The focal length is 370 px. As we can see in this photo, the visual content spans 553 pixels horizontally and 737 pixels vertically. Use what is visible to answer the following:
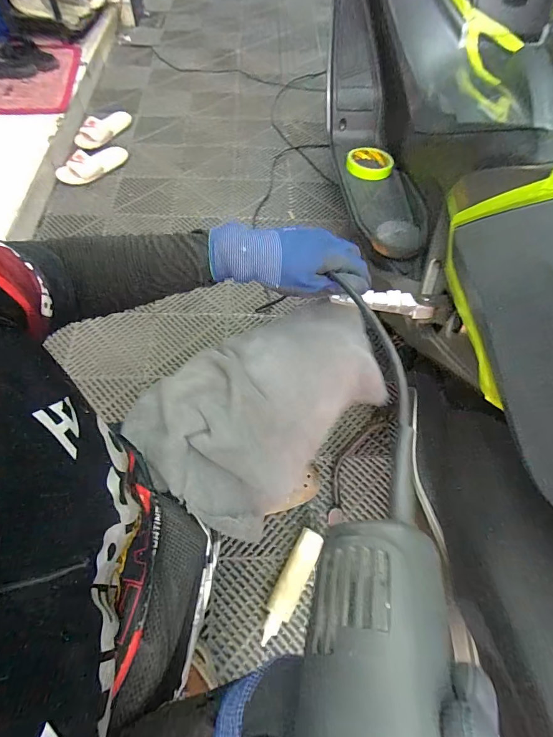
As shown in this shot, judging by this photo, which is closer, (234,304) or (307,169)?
(234,304)

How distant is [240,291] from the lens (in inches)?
40.00

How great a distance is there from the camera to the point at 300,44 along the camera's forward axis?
161.3 cm

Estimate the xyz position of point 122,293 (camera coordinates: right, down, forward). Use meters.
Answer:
(-0.174, -0.086, 0.409)

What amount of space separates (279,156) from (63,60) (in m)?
0.881

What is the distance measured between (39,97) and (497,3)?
1330mm

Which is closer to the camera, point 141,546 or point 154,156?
point 141,546

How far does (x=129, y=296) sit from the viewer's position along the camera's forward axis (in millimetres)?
414

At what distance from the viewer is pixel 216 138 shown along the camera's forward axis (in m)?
1.415

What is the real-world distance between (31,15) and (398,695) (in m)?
2.146

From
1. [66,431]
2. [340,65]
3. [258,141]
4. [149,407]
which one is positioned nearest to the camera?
[66,431]

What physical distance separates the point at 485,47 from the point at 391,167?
227mm

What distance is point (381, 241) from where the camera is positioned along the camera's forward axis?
60.0 cm

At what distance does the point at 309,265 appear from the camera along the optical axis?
39.8 centimetres

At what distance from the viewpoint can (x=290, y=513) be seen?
2.547ft

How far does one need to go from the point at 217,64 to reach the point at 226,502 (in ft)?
6.204

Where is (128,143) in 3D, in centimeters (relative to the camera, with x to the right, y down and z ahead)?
(-51.9, -78.7, 125.3)

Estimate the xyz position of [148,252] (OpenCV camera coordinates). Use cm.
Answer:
(-13.8, -12.6, 38.9)

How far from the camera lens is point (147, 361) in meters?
0.917

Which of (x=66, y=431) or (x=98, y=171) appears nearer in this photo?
(x=66, y=431)

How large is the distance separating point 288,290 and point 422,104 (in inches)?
20.01

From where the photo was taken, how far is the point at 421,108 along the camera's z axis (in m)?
0.644

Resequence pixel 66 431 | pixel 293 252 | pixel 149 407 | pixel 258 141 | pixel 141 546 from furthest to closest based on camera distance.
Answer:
pixel 258 141 → pixel 149 407 → pixel 293 252 → pixel 141 546 → pixel 66 431
